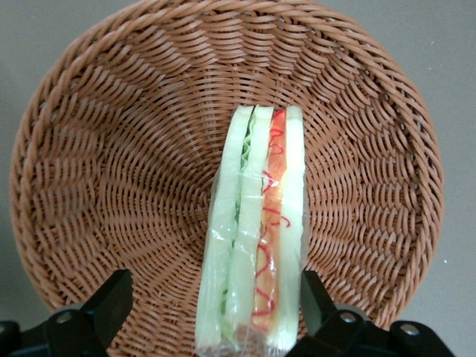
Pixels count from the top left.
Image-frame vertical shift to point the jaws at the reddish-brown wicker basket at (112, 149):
Up.
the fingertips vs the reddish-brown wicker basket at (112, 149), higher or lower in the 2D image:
Lower.
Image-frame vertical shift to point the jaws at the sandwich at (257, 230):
Up.
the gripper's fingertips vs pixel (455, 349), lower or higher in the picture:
Higher.
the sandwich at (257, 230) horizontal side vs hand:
Right.
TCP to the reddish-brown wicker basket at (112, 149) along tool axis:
2.9 inches.
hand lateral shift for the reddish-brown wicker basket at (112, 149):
Left by 3.4 inches.
